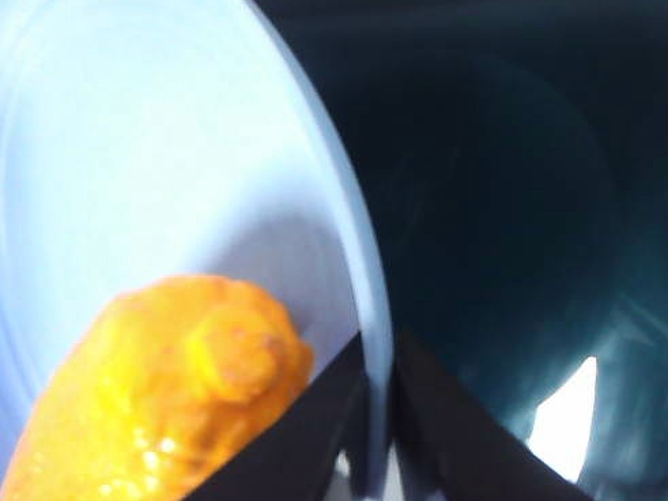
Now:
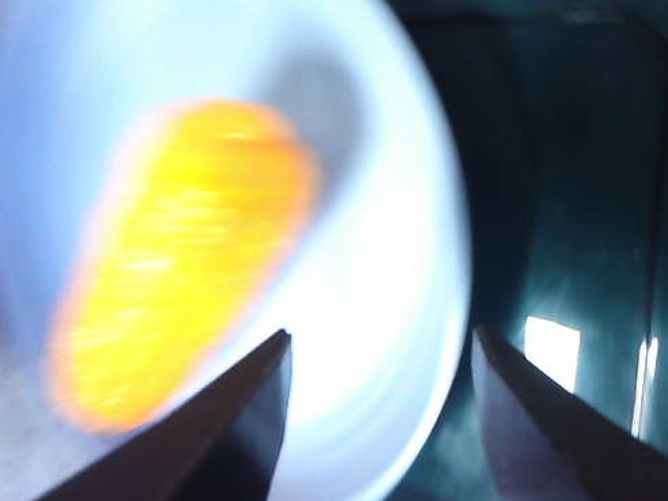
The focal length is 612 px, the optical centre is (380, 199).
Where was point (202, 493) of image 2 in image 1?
on the gripper
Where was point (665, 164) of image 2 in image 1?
out of view
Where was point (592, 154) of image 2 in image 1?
[663, 106]
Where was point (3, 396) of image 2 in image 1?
hidden
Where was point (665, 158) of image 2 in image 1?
out of view
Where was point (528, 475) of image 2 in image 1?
on the gripper
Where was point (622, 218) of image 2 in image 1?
out of view
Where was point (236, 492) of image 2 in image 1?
on the gripper
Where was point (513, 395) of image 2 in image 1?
on the gripper
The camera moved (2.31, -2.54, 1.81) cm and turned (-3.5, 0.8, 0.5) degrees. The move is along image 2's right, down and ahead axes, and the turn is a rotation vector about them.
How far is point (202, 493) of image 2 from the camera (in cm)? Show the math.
Same point in image 1: it moves with the camera, so can't triangulate
Depth ~ 7.6 cm
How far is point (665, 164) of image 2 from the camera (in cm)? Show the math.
Same point in image 1: out of view, so can't triangulate
Depth ~ 14.3 cm
